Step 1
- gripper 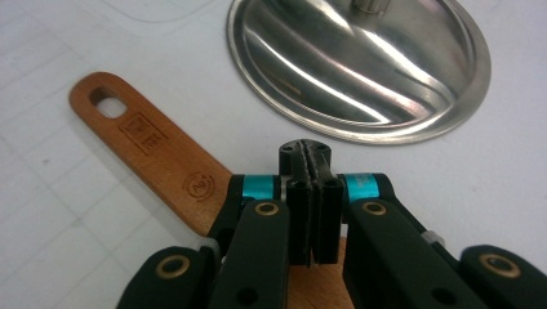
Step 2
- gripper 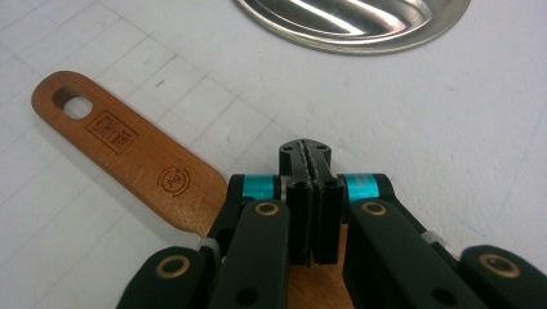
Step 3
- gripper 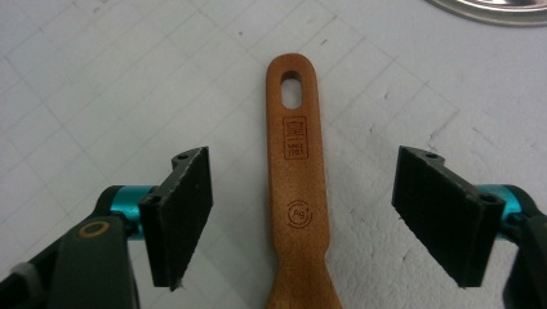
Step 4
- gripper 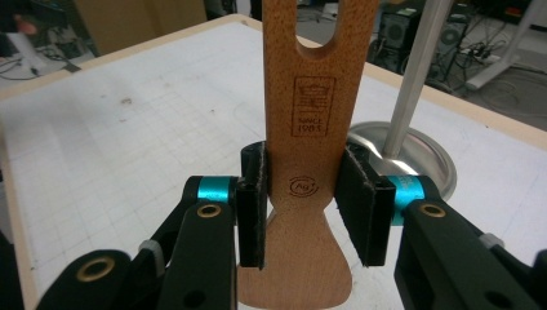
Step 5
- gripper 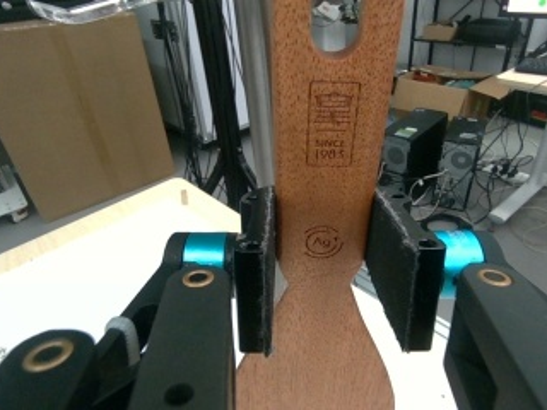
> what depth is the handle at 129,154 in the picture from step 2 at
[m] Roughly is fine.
0.11
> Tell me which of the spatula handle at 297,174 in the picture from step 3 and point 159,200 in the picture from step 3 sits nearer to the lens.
point 159,200 in the picture from step 3
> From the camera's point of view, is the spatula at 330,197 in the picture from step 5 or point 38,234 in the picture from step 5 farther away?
point 38,234 in the picture from step 5
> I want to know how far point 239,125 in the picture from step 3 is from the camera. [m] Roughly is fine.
0.14
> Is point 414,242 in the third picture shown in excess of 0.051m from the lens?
Yep
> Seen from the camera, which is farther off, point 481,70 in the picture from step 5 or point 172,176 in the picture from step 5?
point 481,70 in the picture from step 5
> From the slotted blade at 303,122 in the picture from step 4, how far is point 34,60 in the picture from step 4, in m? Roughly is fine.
2.41
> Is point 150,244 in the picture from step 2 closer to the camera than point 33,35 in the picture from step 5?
Yep
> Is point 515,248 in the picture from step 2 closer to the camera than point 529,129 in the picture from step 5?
Yep
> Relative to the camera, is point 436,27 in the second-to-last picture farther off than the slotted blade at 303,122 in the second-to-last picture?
Yep
